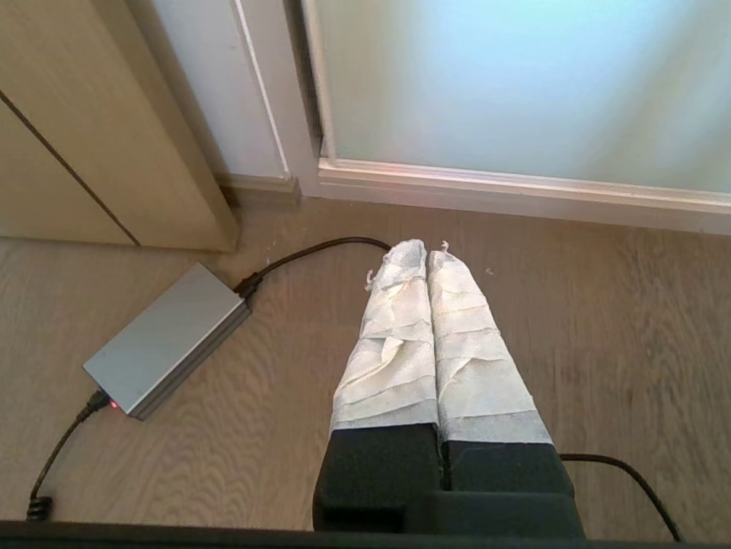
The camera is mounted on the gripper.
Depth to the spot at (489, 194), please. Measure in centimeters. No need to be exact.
81 cm
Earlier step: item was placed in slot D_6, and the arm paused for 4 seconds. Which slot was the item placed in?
The item was placed in slot D_6.
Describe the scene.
A gripper with two fingers wrapped in pale tape points down over a wood-look floor. To the left lies a grey box with black cables plugged into both ends, near a light wooden cabinet. A frosted panel in a pale frame stands at the back.
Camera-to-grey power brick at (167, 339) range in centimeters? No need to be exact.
71 cm
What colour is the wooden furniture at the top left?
Light tan
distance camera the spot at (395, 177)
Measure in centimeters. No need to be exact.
81 cm
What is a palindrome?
A palindrome is a word or phrase that reads the same forwards and backwards.
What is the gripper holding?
Nothing; its fingers are closed.
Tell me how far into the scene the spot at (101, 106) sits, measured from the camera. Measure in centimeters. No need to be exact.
51 cm
